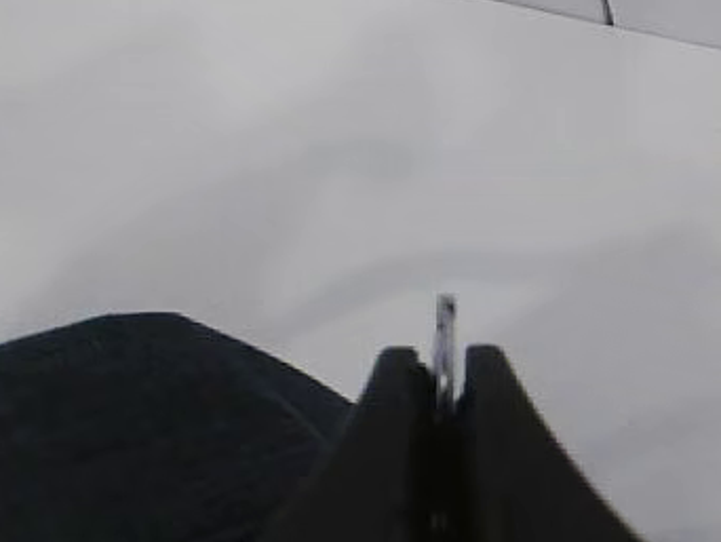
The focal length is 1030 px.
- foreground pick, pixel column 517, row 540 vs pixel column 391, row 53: Pixel column 517, row 540.
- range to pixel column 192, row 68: 53.9 cm.
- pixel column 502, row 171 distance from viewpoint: 41.6 cm.
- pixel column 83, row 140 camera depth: 53.2 cm.
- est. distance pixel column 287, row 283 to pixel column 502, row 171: 9.8 cm.
